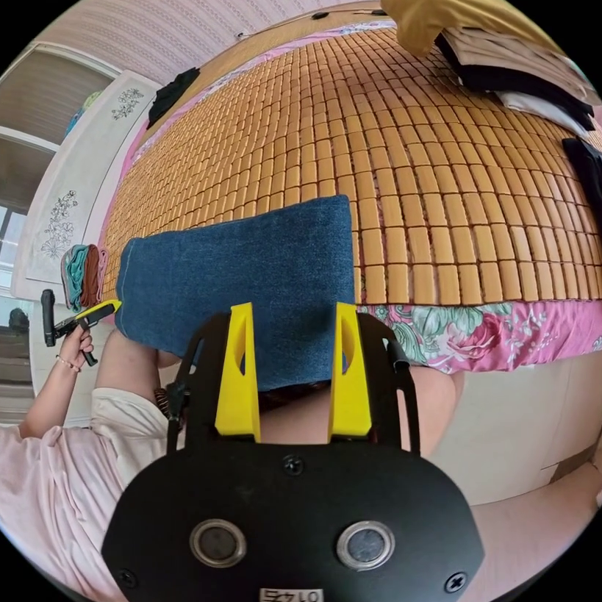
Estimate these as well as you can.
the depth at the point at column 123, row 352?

approximately 39.2 centimeters

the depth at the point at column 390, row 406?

approximately 6.4 centimeters

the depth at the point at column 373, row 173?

approximately 20.7 centimeters

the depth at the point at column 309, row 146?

approximately 25.0 centimeters

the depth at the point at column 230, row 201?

approximately 30.4 centimeters

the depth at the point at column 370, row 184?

approximately 20.6 centimeters

